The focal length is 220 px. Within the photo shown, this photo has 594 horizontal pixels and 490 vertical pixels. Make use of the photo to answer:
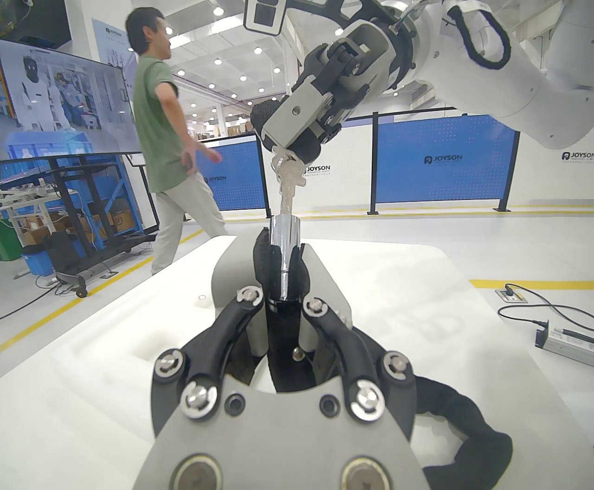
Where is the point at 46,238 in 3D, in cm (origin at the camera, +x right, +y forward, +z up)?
(-195.5, 169.6, 8.7)

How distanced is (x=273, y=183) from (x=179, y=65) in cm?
370.3

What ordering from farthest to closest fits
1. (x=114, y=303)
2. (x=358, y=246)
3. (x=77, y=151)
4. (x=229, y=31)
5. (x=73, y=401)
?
(x=229, y=31), (x=77, y=151), (x=358, y=246), (x=114, y=303), (x=73, y=401)

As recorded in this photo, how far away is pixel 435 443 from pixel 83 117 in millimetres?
2872

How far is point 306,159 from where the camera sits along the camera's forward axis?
0.575 feet

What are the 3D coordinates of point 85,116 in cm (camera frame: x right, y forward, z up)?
(-178.7, 185.3, 119.4)

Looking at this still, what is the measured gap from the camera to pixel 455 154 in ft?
8.114

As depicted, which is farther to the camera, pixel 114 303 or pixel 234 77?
pixel 234 77

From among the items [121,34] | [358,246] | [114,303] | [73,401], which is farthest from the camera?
[121,34]

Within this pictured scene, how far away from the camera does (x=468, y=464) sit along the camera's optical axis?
137mm

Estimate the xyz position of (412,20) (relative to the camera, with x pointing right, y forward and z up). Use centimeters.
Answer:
(10.5, 16.6, 18.8)

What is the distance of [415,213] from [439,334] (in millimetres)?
3011

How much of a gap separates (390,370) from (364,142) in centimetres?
309.4

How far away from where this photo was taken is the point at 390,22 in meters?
0.168

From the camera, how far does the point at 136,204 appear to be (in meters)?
2.907

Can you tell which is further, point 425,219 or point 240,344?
point 425,219

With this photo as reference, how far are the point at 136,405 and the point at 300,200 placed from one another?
3.194 meters

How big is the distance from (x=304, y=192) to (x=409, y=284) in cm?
291.1

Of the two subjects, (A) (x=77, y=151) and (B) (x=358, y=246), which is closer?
(B) (x=358, y=246)

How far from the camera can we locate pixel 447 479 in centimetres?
13.3

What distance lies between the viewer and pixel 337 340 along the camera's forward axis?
0.077 meters

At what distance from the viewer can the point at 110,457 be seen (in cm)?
16.4

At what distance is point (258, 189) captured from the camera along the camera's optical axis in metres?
3.248
